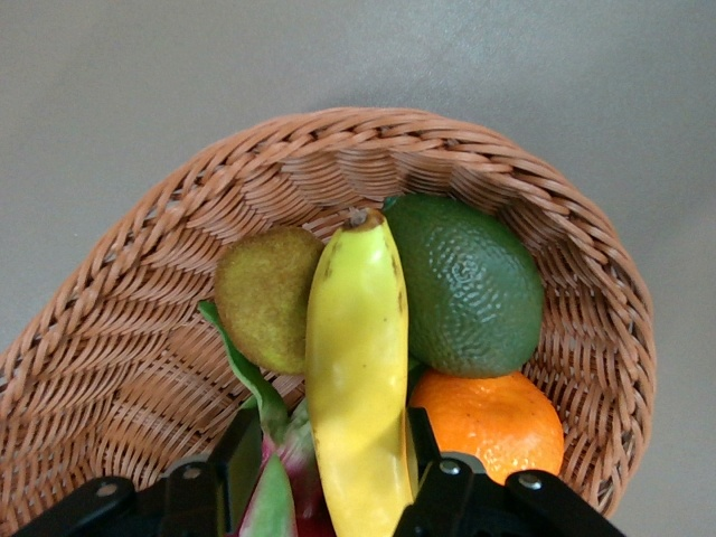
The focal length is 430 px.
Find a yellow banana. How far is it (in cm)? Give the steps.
Location: (356, 330)
Edge pixels: (306, 375), (407, 372)
Apparent span = sqrt((407 - 306)^2 + (375 - 372)^2) = 101 px
Actual span: about 3.6 cm
Distance = focal length * actual span / apparent span = 430 * 3.6 / 101 = 15.3 cm
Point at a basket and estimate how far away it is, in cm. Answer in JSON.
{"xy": [120, 386], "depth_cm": 23.0}
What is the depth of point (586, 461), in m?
0.190
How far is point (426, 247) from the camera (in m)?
0.159
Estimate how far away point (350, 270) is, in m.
0.141
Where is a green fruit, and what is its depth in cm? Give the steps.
Location: (473, 282)
Edge pixels: (453, 199), (487, 376)
Apparent span = sqrt((487 - 453)^2 + (376 - 199)^2) = 180 px
Actual span: about 7.1 cm
Distance = focal length * actual span / apparent span = 430 * 7.1 / 180 = 17.0 cm
